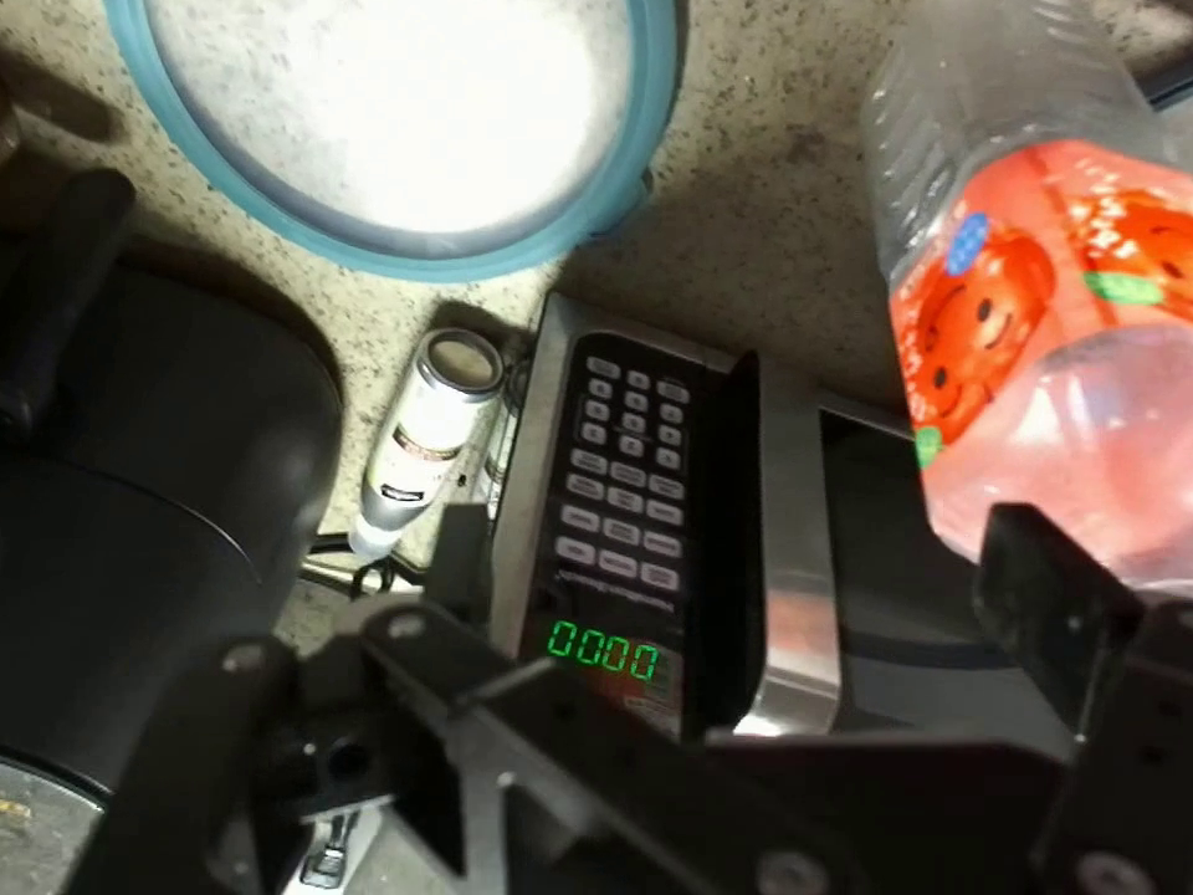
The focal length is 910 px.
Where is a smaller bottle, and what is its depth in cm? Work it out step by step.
Position in the image: (459, 368)
Opposite edges: (382, 429), (455, 461)
Apparent size = sqrt((455 - 382)^2 + (461 - 429)^2) = 80 px
Physical size ≈ 4.8 cm
Distance = focal length * physical size / apparent size = 910 * 4.8 / 80 = 54.6 cm
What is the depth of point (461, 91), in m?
0.432
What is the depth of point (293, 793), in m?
0.112
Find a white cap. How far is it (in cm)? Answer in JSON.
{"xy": [370, 538], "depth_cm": 65.0}
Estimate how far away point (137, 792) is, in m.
0.086
